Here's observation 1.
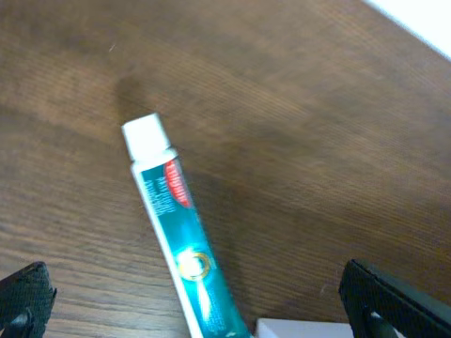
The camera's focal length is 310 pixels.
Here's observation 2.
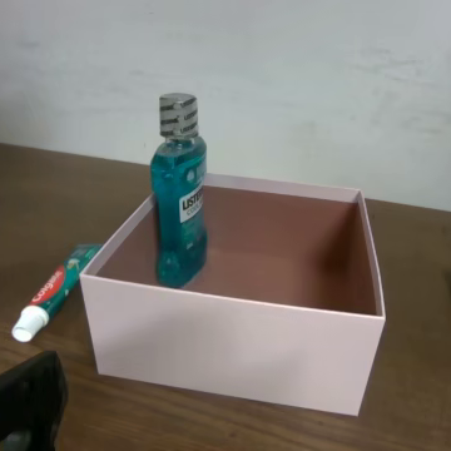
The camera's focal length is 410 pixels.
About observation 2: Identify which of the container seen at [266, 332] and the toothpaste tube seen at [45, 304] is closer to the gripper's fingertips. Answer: the container
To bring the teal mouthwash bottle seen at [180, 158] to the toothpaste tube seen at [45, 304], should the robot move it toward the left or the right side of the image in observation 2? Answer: left
